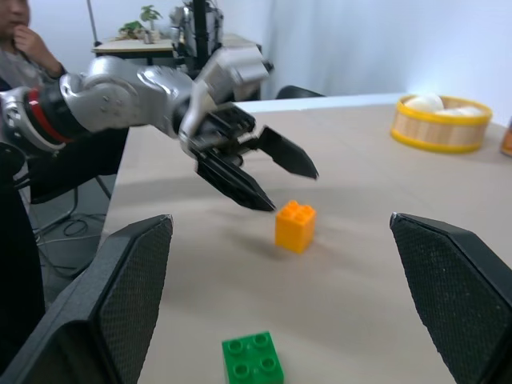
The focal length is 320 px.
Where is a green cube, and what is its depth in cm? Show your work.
Position in the image: (251, 362)
Opposite edges: (225, 367), (276, 357)
Size in the image = √((276 - 225)² + (367 - 357)²) = 52 px
Physical size ≈ 3.1 cm
Distance from the camera = focal length · physical size / size in the image = 320 · 3.1 / 52 = 19.1 cm
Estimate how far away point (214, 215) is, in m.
0.364
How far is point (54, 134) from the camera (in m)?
0.311
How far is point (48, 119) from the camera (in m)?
0.301
